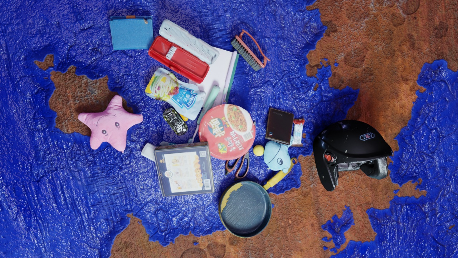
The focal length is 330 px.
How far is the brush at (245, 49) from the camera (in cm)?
111.3
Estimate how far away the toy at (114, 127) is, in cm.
107.2
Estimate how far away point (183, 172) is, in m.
1.090
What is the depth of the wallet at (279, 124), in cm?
116.4
